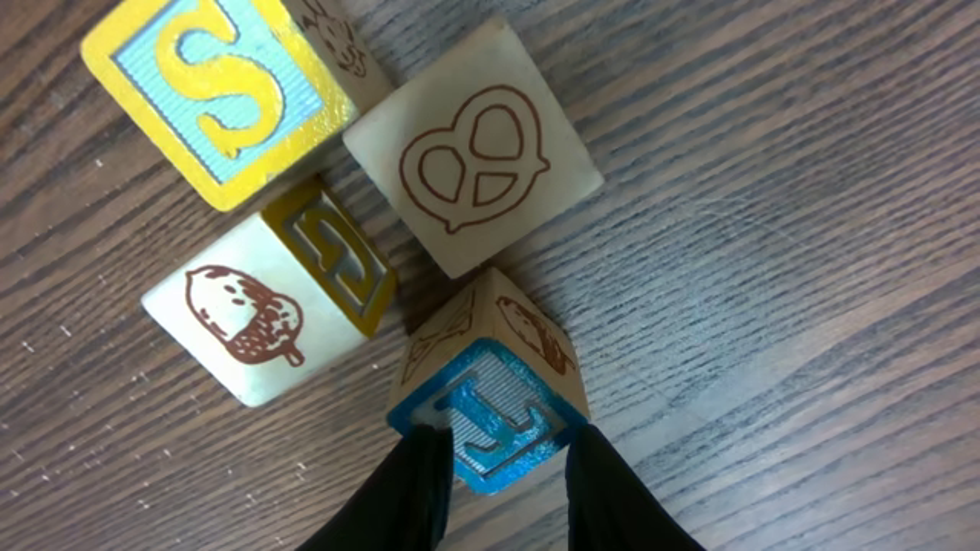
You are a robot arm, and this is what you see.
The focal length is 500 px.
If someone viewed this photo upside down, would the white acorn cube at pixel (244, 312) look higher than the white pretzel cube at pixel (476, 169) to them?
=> yes
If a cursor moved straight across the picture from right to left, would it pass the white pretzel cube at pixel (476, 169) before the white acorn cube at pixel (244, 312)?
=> yes
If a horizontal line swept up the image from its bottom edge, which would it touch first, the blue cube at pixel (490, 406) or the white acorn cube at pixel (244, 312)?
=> the blue cube
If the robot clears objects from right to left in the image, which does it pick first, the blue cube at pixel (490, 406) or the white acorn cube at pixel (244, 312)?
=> the blue cube
